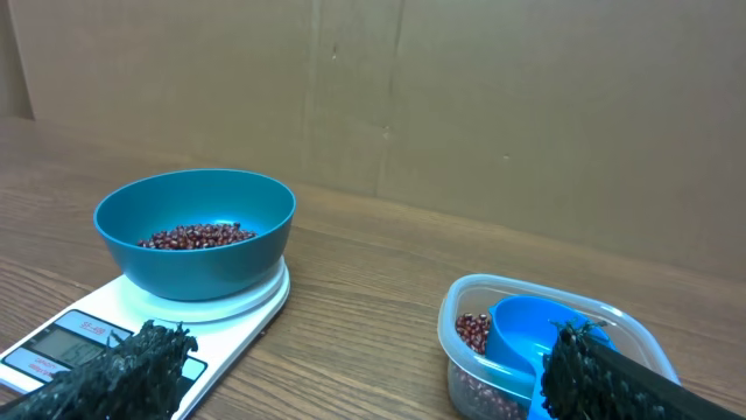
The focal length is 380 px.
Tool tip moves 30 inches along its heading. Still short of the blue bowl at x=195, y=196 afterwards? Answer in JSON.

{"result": false}

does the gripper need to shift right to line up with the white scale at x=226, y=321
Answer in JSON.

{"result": false}

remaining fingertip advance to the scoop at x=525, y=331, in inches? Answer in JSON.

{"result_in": 6.7}

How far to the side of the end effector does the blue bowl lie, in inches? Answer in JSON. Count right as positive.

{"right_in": -7.5}

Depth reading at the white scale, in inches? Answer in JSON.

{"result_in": 12.5}

